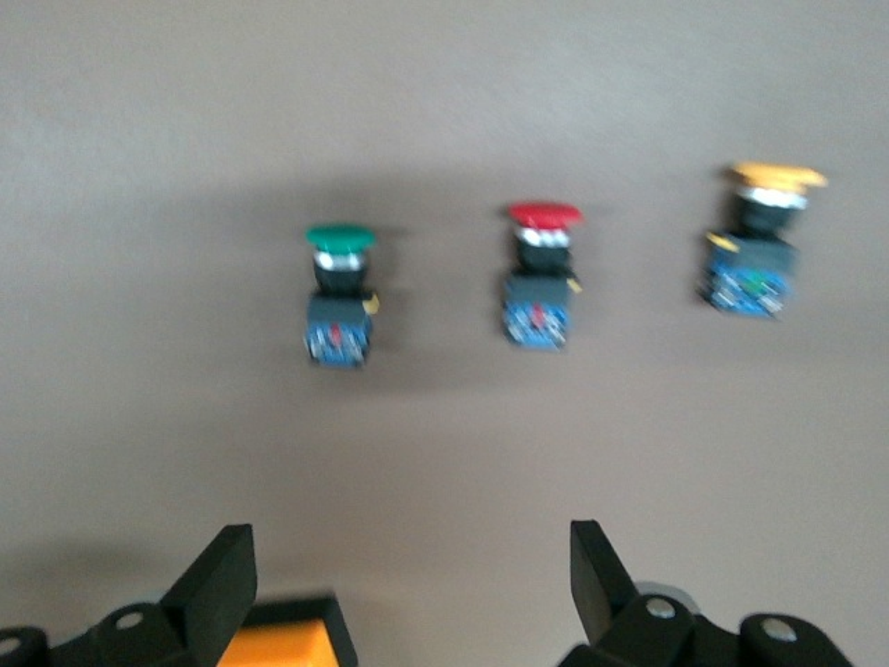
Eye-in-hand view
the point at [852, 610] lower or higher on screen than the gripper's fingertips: lower
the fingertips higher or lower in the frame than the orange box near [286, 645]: higher
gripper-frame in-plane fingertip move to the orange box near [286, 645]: left 3.9 inches; down 6.9 inches
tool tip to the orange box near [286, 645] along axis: 7.3 inches
